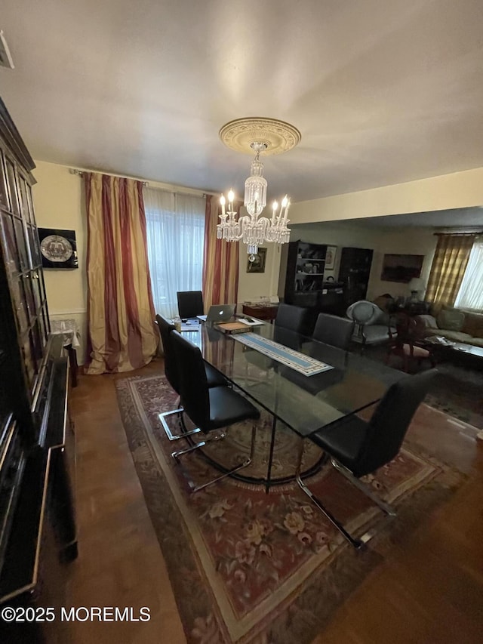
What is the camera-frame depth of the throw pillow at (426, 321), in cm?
412.1
